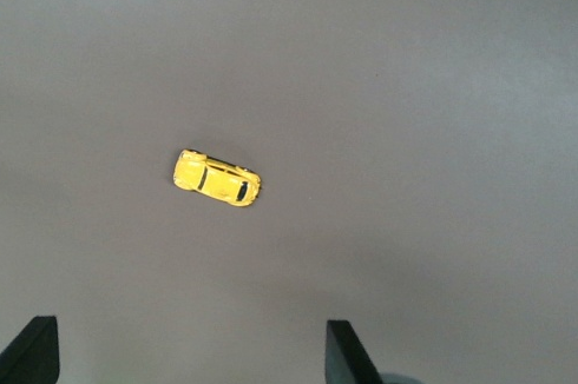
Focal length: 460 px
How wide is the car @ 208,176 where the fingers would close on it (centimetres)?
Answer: I'd estimate 4.5 centimetres.
